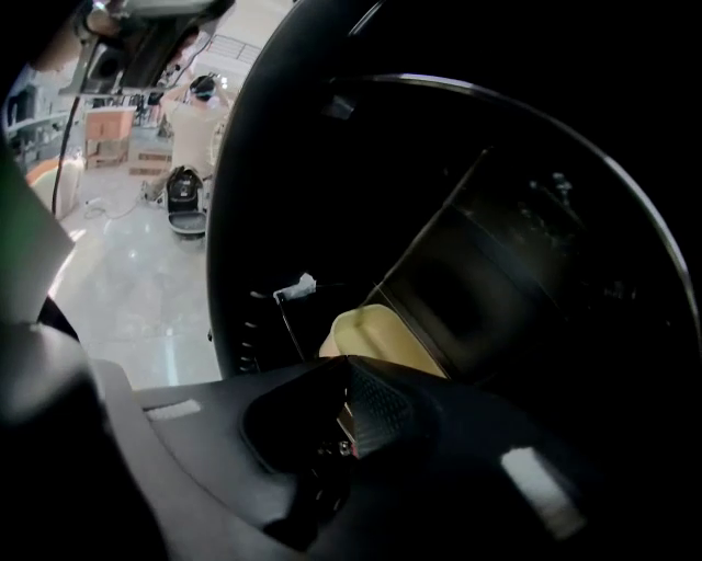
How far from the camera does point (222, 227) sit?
107 mm

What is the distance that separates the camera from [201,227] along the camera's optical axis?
3.042 ft

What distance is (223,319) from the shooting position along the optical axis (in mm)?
173

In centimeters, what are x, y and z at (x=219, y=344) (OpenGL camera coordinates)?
(-19.7, -10.6, -20.4)

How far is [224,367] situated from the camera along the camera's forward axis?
25.8cm

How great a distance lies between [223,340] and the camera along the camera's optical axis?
20.0 cm

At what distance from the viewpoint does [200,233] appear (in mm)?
890

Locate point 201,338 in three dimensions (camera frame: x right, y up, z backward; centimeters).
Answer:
(-66.8, -28.5, -57.5)

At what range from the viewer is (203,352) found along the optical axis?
54.3 centimetres

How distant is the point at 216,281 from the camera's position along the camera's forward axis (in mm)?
135

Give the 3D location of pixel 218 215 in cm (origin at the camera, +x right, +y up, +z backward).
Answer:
(-9.6, 4.4, -10.0)

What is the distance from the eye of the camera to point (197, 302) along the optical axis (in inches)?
26.20
